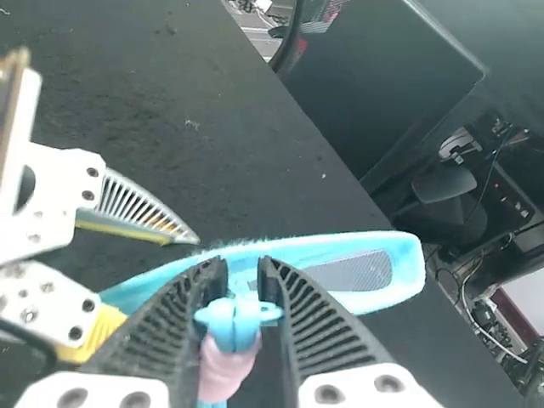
Along the camera's viewing axis, pixel 358,223 is 485 mm out.
Along the camera's viewing axis, pixel 445,355 is 430 mm out.
In this photo, of pixel 522,239 and pixel 27,29, the more distant one is pixel 522,239.
Seen from the camera, pixel 504,286 lies at a depth of 1482 mm.
